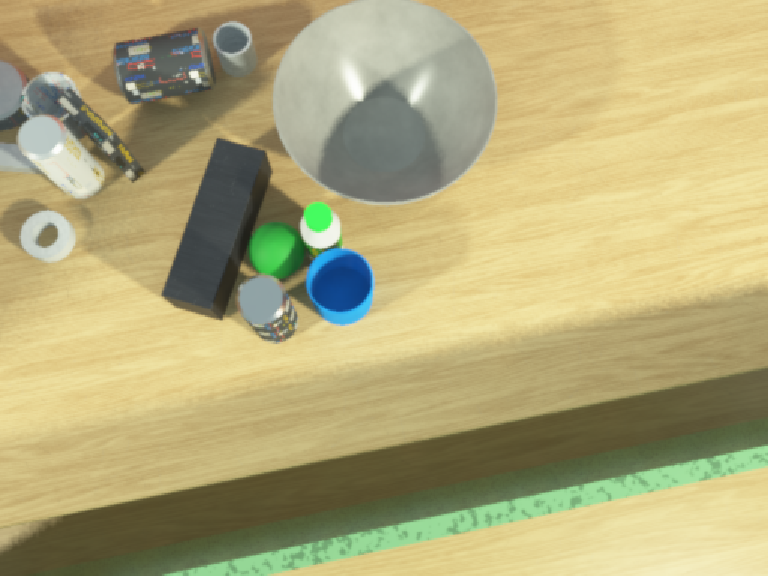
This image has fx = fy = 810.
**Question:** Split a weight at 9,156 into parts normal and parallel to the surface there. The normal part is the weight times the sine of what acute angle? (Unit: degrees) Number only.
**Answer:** 90

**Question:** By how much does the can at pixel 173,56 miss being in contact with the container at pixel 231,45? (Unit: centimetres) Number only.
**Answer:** 1.0

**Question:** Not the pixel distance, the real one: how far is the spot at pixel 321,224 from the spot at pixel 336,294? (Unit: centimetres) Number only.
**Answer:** 12.9

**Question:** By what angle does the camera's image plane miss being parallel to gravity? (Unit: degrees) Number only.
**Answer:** 77

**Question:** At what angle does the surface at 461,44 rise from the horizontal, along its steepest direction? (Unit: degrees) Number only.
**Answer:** 68

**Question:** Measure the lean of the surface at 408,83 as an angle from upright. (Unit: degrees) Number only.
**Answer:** 46

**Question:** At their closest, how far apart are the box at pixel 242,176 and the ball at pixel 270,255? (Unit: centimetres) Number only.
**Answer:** 0.9

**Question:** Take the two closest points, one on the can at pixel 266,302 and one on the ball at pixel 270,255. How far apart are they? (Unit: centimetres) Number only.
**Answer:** 1.9

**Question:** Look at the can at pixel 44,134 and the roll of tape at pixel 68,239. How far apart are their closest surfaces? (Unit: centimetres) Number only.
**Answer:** 2.7

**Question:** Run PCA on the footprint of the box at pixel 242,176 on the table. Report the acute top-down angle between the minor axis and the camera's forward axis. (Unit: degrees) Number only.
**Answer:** 74

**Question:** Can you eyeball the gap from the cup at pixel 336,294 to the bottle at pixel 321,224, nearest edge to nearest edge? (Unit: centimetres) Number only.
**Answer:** 0.5

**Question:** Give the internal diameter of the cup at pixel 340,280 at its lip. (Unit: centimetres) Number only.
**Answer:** 7.1

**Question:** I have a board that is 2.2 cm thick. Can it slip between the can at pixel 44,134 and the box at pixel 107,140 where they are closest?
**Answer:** no

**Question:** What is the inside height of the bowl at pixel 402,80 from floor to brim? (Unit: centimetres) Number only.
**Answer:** 10.1

